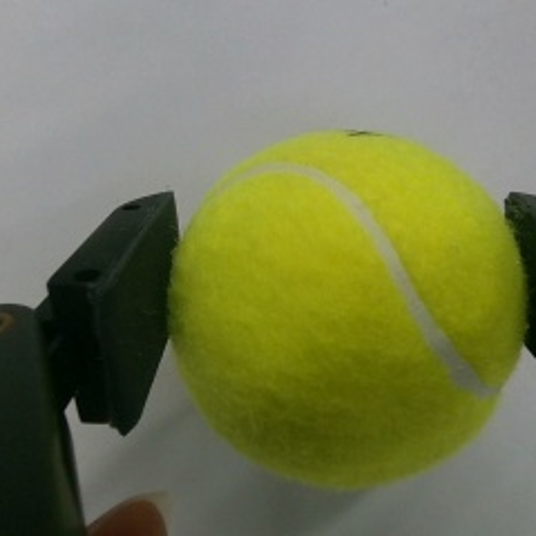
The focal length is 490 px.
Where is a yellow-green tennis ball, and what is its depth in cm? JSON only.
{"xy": [349, 282], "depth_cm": 7.7}
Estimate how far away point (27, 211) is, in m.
0.138
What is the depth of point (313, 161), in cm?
8.8
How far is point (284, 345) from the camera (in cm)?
7.9
